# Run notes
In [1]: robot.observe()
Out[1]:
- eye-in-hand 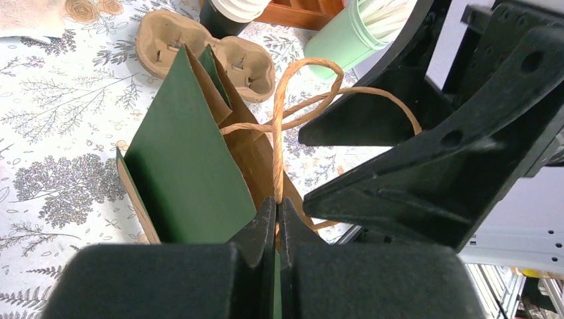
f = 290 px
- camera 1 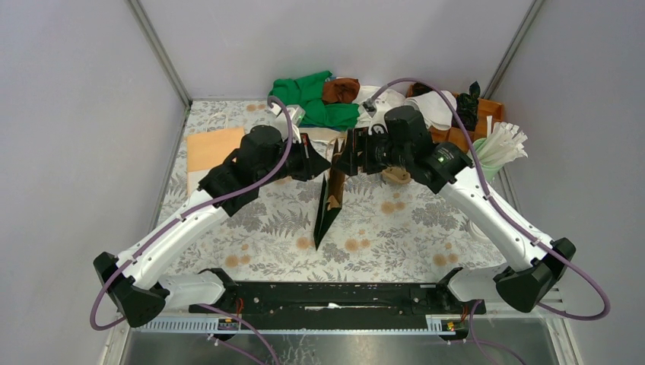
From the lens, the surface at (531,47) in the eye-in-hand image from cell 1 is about 0.09 metres away.
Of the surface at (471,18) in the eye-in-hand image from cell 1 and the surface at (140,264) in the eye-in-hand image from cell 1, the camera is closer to the surface at (140,264) in the eye-in-hand image from cell 1.
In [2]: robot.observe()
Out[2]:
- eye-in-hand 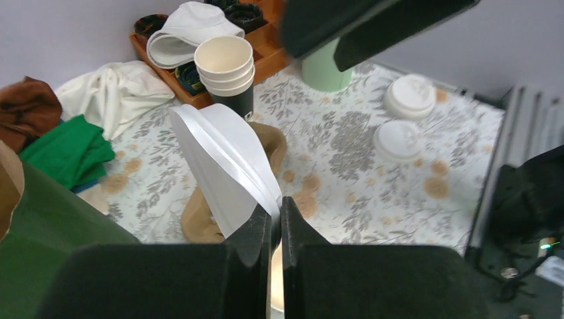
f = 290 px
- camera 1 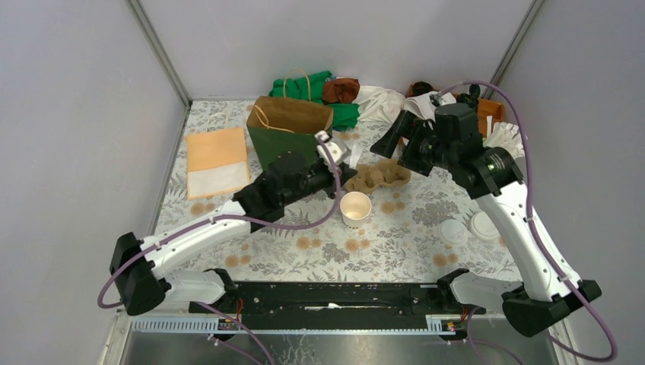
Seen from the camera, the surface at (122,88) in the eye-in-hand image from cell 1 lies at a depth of 0.41 metres.
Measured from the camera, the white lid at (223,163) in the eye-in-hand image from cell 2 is 0.11 metres away.
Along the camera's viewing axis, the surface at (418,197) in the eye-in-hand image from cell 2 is 0.46 metres out.
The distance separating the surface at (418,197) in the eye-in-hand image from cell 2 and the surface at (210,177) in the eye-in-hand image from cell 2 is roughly 0.42 metres.
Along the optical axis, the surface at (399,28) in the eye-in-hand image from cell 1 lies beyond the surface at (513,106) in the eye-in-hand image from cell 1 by 0.42 metres.
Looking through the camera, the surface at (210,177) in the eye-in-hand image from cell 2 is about 0.12 metres away.
